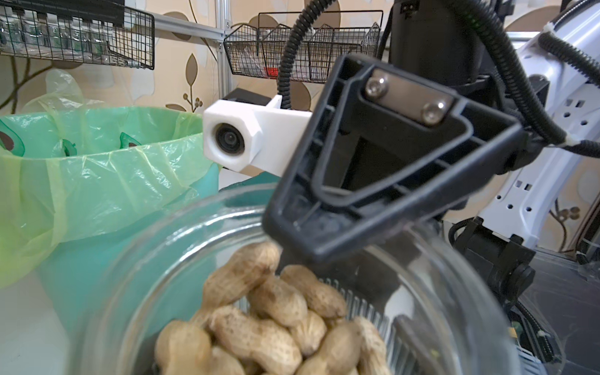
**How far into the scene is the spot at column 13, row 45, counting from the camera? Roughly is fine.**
12 inches

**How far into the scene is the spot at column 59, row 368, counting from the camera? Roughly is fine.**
11 inches

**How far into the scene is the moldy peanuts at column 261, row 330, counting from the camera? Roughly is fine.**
3 inches

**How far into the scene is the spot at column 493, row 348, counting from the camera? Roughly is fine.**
3 inches

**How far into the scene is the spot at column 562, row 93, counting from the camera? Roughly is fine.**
8 inches

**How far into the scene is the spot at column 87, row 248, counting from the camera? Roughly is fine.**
8 inches

